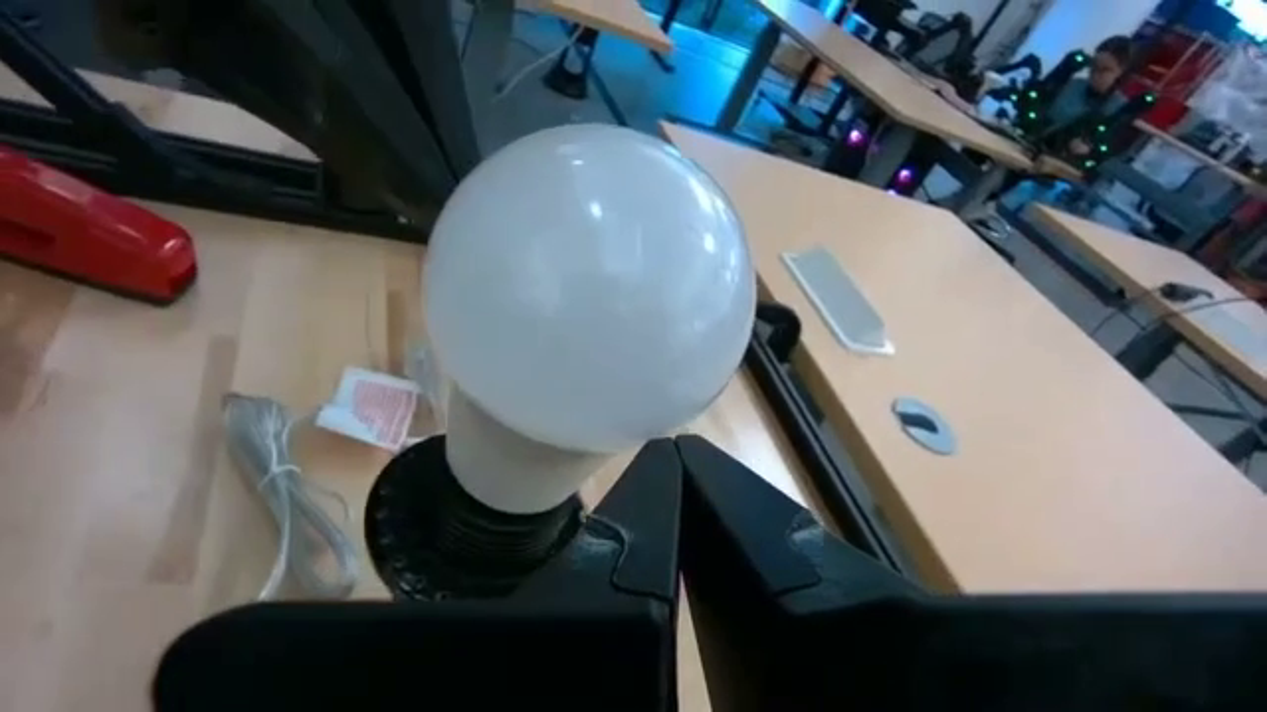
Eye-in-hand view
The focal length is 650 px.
Comparing the small card located at (367, 414) with the white lightbulb, the nearer to the camera is the white lightbulb.
The real width of the small card located at (367, 414) is roughly 49 millimetres.
